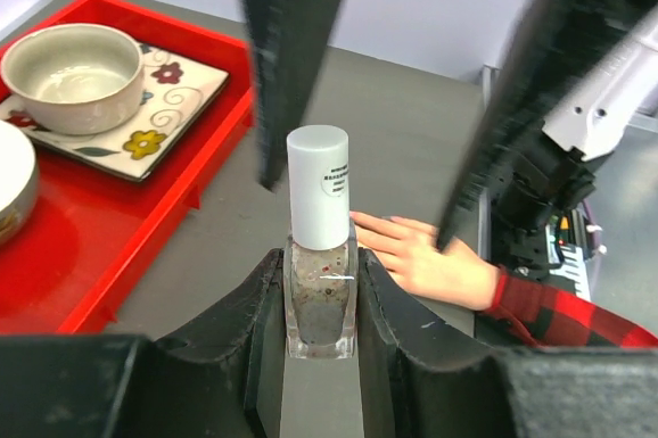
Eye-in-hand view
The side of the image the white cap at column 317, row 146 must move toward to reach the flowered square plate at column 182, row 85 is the left.
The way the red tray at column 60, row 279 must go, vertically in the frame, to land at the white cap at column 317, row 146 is up.
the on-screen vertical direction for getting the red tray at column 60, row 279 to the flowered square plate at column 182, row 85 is up
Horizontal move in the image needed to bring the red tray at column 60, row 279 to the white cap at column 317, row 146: right.
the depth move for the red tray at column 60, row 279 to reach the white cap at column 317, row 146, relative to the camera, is closer
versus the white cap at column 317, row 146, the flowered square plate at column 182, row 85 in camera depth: farther
